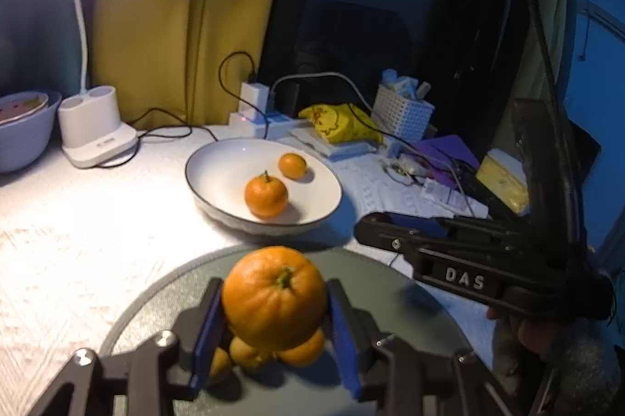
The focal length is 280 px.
Not the length, the width: how wide is the smooth orange fruit located at 266,195?
A) 8 cm B) 26 cm C) 14 cm D) 4 cm
D)

What's the camera depth reading for the white basket?
A) 68 cm B) 96 cm C) 48 cm
C)

Which is the closer of the two, the smooth orange fruit located at 266,195 or the white plate located at 220,170?
A) the white plate B) the smooth orange fruit
B)

What's the length of the vector from the smooth orange fruit located at 266,195 to the white basket located at 401,116?
A) 74 cm B) 37 cm C) 19 cm
B)

